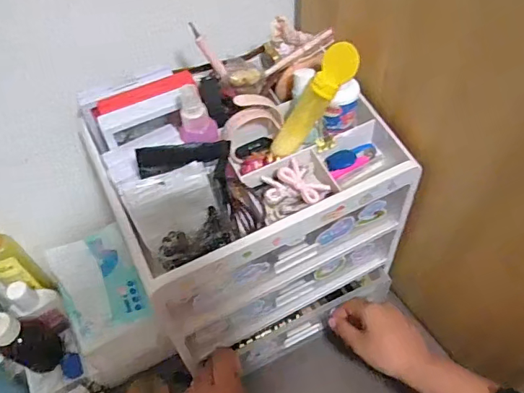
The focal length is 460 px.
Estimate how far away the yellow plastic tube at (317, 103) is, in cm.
43.3
